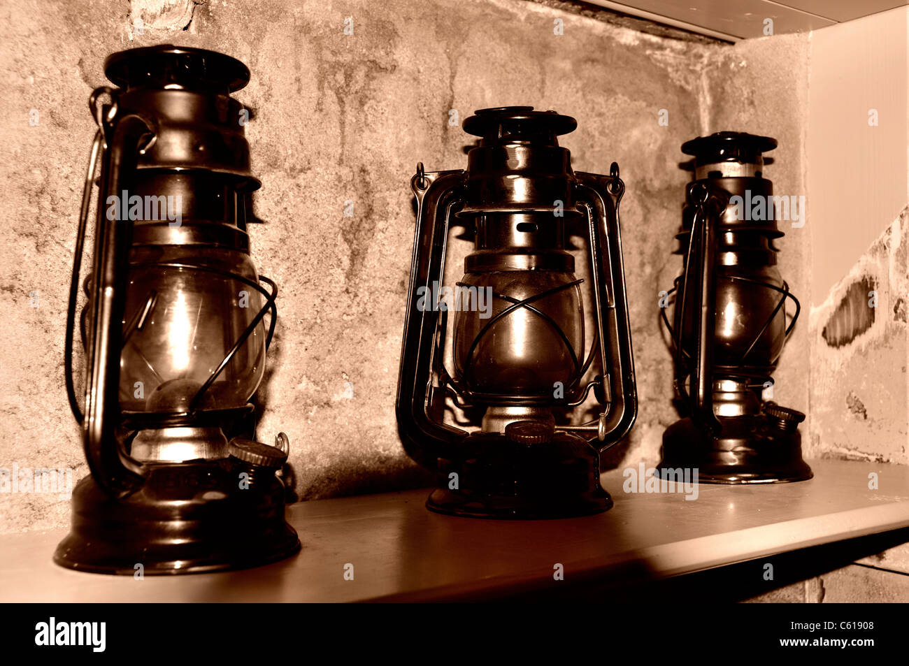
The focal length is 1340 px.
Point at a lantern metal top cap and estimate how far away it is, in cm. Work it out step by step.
Location: (175, 69)
Edge pixels: (105, 63), (248, 73)
Size in the image = √((248 − 105)² + (73 − 63)²) = 143 px
True size ≈ 6.7 cm
Distance from the camera = focal length × true size / size in the image = 1340 × 6.7 / 143 = 62.8 cm
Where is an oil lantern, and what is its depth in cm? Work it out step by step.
Location: (517, 328)
Edge pixels: (512, 517), (520, 106)
Size in the image = √((520 − 512)² + (517 − 106)²) = 411 px
True size ≈ 22.7 cm
Distance from the camera = focal length × true size / size in the image = 1340 × 22.7 / 411 = 74.0 cm
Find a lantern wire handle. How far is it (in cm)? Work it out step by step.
Location: (75, 278)
Edge pixels: (77, 420), (99, 117)
Size in the image = √((99 − 77)² + (420 − 117)²) = 304 px
True size ≈ 13.8 cm
Distance from the camera = focal length × true size / size in the image = 1340 × 13.8 / 304 = 60.8 cm
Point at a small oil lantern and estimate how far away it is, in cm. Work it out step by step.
Location: (173, 329)
Edge pixels: (166, 45), (177, 572)
Size in the image = √((177 − 166)² + (572 − 45)²) = 527 px
True size ≈ 24.6 cm
Distance from the camera = focal length × true size / size in the image = 1340 × 24.6 / 527 = 62.6 cm
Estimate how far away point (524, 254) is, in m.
0.744
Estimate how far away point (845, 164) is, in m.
0.949
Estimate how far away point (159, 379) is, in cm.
63.1
